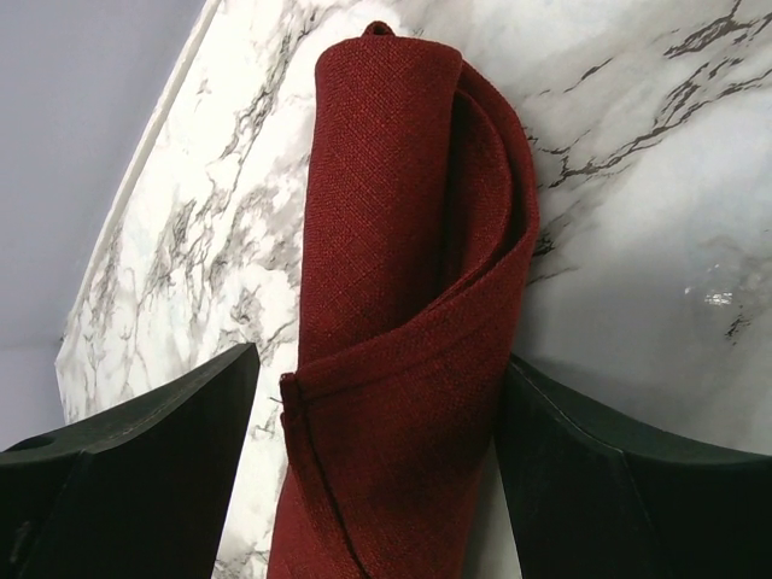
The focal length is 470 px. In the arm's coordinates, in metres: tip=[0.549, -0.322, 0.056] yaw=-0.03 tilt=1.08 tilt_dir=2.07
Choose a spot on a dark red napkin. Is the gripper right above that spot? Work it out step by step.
Dark red napkin: at (422, 214)
Where the gripper would land: (369, 354)
Gap right in the image ~ 0.027 m
Gap up in the image ~ 0.041 m
Image right, in the arm's axes = (cos(yaw), sin(yaw)) = (cos(-0.03), sin(-0.03)) = (1.000, -0.030)
Image up, in the arm's axes = (-sin(yaw), cos(yaw)) = (0.030, 1.000)
Move = gap right * image right + gap up * image up = 0.027 * (1.000, -0.030) + 0.041 * (0.030, 1.000) = (0.028, 0.040) m
New position = tip + move = (0.549, -0.322) + (0.028, 0.040) = (0.577, -0.282) m
Length of the move = sqrt(0.028**2 + 0.040**2) = 0.049 m
Lined up (within 0.02 m)? 0.049 >= 0.02, so no
